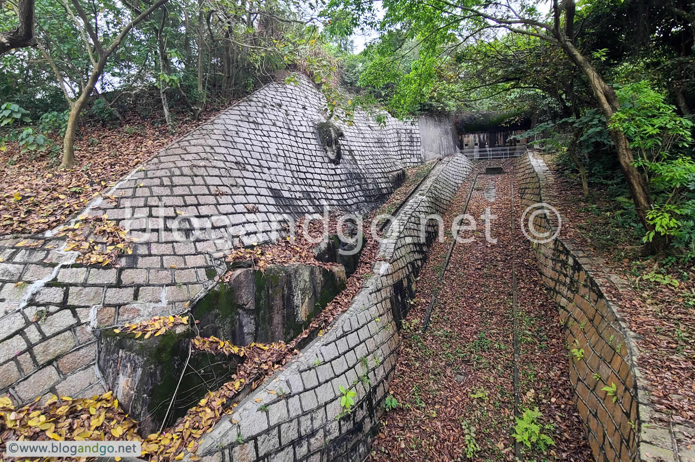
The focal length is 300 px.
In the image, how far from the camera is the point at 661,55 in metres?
5.77

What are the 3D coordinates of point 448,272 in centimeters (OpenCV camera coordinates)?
(241, 99, 717)

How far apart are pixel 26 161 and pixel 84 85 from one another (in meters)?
2.43

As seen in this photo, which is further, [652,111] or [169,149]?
[169,149]

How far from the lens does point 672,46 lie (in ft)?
18.6

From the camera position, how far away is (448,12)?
5.91 meters

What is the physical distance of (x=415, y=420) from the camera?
451 cm

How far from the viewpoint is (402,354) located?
5422 millimetres

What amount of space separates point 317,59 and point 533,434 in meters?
7.32

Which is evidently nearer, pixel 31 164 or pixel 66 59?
pixel 31 164

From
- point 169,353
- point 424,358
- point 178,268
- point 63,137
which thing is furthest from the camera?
point 63,137

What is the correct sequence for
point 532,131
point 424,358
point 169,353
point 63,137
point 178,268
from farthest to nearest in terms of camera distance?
point 532,131
point 63,137
point 424,358
point 178,268
point 169,353

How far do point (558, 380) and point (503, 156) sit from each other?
16.7 meters

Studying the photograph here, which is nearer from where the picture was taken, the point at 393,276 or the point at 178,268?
the point at 178,268

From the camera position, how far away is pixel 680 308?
141 inches

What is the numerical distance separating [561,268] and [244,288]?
5.39 metres

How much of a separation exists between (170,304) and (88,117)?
6.69m

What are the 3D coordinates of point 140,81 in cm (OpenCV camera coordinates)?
(-537, -389, 779)

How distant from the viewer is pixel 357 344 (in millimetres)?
4617

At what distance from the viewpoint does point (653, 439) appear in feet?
8.36

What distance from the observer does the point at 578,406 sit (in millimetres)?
3965

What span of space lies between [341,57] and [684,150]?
1096cm

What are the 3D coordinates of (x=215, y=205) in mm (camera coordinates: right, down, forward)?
(-2092, -398, 4766)
